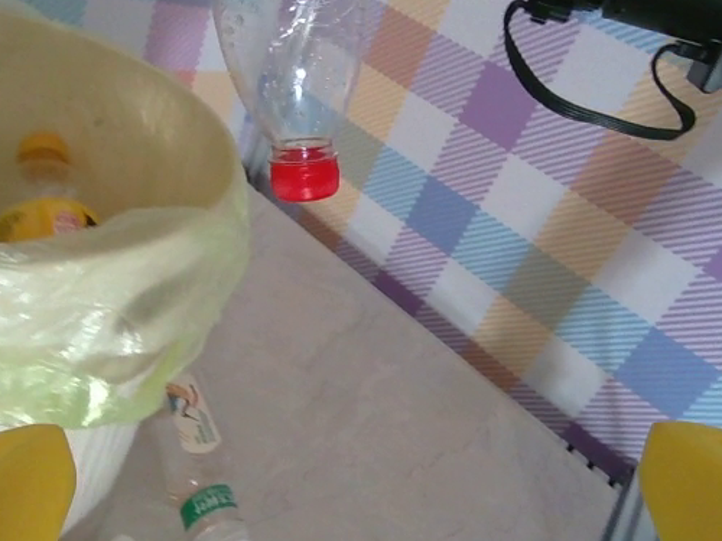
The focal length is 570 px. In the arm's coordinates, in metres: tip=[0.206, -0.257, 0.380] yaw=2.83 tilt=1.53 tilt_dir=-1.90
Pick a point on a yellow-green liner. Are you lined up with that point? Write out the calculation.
Yellow-green liner: at (71, 325)
Going straight down, the gripper lands: below the picture
Gap right in the picture ~ -0.076 m
Gap up in the picture ~ 0.104 m
Picture right, in the arm's axes = (cos(yaw), sin(yaw)) = (cos(2.83), sin(2.83)) = (-0.952, 0.307)
Picture up, in the arm's axes = (-sin(yaw), cos(yaw)) = (-0.307, -0.952)
Move = gap right * picture right + gap up * picture up = -0.076 * (-0.952, 0.307) + 0.104 * (-0.307, -0.952) = (0.040, -0.122) m
Target = tip + move = (0.206, -0.257) + (0.040, -0.122) = (0.246, -0.379) m
Distance to move = sqrt(0.040**2 + (-0.122)**2) = 0.128 m
Lined up (within 0.02 m)? 0.128 >= 0.02, so no
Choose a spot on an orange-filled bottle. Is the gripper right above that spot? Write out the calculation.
Orange-filled bottle: at (42, 188)
Going straight down, the gripper lands: below the picture
Gap right in the picture ~ -0.155 m
Gap up in the picture ~ 0.261 m
Picture right, in the arm's axes = (cos(yaw), sin(yaw)) = (cos(2.83), sin(2.83)) = (-0.952, 0.307)
Picture up, in the arm's axes = (-sin(yaw), cos(yaw)) = (-0.307, -0.952)
Move = gap right * picture right + gap up * picture up = -0.155 * (-0.952, 0.307) + 0.261 * (-0.307, -0.952) = (0.067, -0.296) m
Target = tip + move = (0.206, -0.257) + (0.067, -0.296) = (0.273, -0.553) m
Distance to move = sqrt(0.067**2 + (-0.296)**2) = 0.303 m
Lined up (within 0.02 m)? 0.303 >= 0.02, so no
